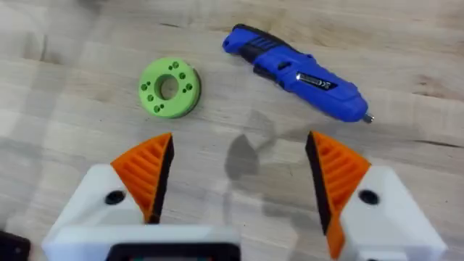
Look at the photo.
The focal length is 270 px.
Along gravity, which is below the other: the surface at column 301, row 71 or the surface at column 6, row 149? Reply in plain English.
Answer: The surface at column 6, row 149 is lower.
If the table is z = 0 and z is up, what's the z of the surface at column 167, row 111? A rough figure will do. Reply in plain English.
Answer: It's 2 cm up.
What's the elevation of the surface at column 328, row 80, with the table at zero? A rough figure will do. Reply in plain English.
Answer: It's 4 cm up.
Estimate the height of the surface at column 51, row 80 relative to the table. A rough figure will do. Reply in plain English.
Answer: It's 0 cm up.
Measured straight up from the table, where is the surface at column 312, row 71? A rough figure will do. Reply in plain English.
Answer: Its height is 4 cm.
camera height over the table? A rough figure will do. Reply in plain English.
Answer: The camera is at 38 cm.
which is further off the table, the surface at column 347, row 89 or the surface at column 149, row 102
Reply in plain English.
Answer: The surface at column 347, row 89 is higher.
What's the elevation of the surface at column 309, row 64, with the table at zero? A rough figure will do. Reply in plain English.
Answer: It's 4 cm up.
